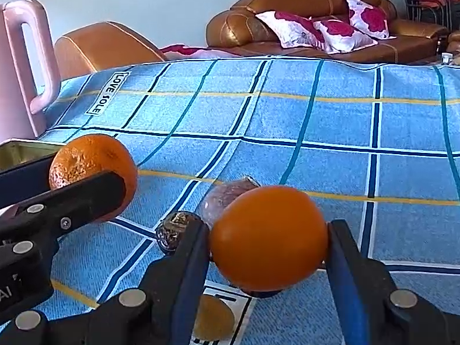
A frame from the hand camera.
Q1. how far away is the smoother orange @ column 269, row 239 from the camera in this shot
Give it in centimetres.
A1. 11 cm.

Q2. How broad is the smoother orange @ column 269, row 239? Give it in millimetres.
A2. 38 mm.

